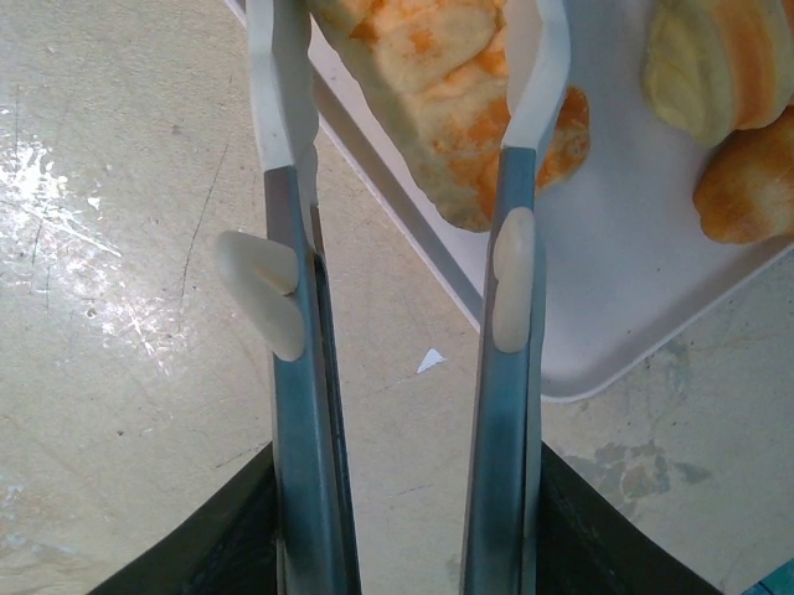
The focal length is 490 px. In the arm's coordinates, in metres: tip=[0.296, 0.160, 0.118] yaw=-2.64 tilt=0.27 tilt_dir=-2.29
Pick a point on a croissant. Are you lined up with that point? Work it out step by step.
Croissant: pixel (746, 189)
Spot straight below the gripper: (335, 274)
Error right in the picture ≈ 0.161 m
Error up in the picture ≈ 0.030 m
Picture right, in the arm's axes = (cos(yaw), sin(yaw)) = (cos(-2.64), sin(-2.64)) = (-0.877, -0.481)
Picture up, in the arm's axes = (-sin(yaw), cos(yaw)) = (0.481, -0.877)
Move = error right × picture right + error up × picture up = 0.161 × (-0.877, -0.481) + 0.030 × (0.481, -0.877) = (-0.127, -0.104) m
Target = tip + move = (0.296, 0.160) + (-0.127, -0.104) = (0.169, 0.056) m
Distance to move = √((-0.127)² + (-0.104)²) = 0.164 m
Lined up (within 0.02 m)? 0.164 ≥ 0.02, so no
